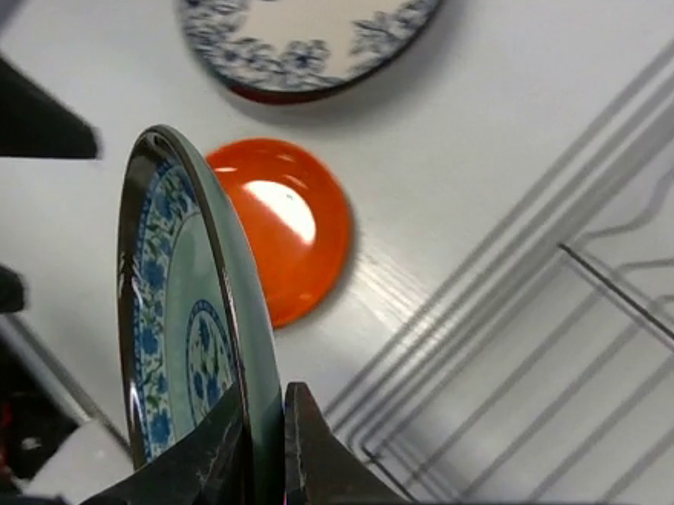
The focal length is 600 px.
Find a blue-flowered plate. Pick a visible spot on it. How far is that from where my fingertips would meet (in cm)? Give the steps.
Where the fingertips would meet: at (270, 395), depth ≈ 14.9 cm
Blue-flowered plate: at (291, 28), depth ≈ 45.9 cm
Forward = object depth - fingertip depth = 45.9 - 14.9 = 31.0 cm
Right of the fingertips ≈ 0.4 cm
Down from the fingertips ≈ -24.2 cm
Distance = √(forward² + right² + down²) = √(31.0² + 0.4² + (-24.2)²) = 39.3 cm
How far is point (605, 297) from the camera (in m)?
0.403
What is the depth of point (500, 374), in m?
0.415
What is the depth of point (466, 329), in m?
0.426
